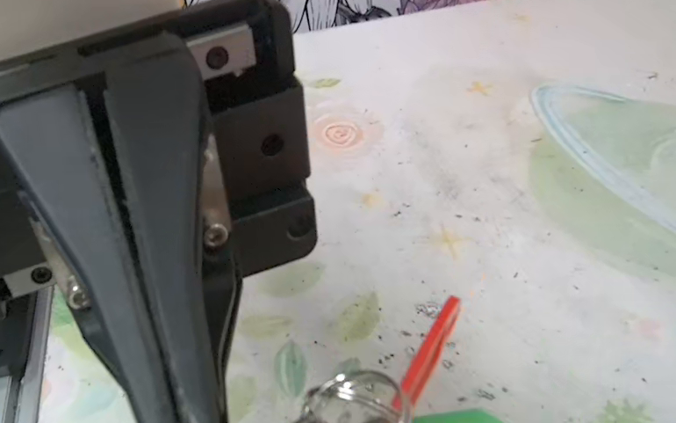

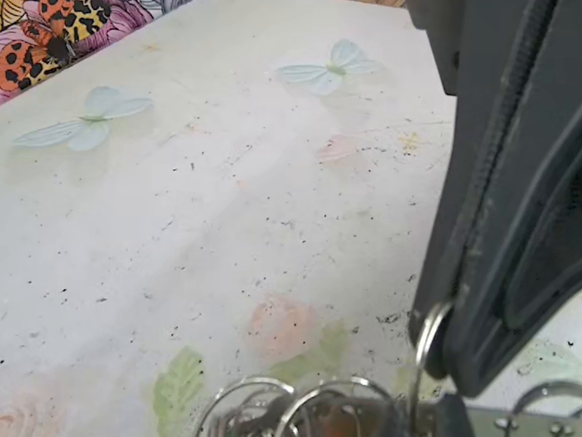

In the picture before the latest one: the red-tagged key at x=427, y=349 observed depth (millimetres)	361
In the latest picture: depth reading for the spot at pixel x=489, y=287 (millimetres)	93
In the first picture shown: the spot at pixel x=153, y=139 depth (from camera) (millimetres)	115
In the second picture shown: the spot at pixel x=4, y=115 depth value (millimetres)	639
